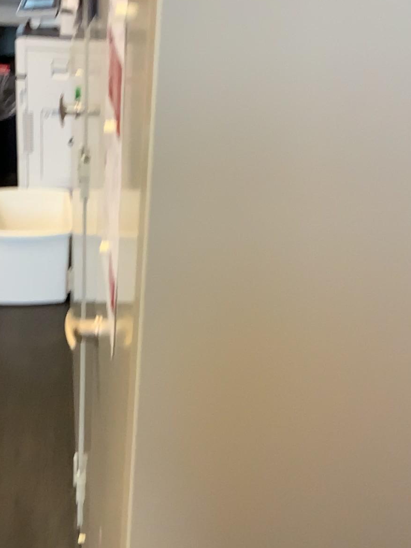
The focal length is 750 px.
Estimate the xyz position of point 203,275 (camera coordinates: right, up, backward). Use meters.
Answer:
(0.00, 0.00, -0.44)

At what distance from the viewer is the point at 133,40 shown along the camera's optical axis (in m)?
0.51

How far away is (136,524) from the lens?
510 millimetres

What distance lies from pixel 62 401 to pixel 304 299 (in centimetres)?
190

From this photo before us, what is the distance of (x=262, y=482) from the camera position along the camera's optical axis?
1.71ft

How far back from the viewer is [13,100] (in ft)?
12.2

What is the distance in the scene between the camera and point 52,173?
3046 mm

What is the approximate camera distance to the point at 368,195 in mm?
429

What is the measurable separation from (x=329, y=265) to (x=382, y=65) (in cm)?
12

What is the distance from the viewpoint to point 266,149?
0.41 metres

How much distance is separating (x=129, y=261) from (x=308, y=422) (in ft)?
0.53

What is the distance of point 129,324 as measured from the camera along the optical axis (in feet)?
1.77

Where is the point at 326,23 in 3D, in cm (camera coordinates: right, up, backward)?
(6, 13, -38)

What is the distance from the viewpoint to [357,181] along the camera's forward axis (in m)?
0.42

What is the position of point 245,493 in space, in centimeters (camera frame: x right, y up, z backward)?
(3, -15, -53)

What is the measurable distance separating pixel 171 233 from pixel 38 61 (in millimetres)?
2977

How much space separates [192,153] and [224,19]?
0.07 metres
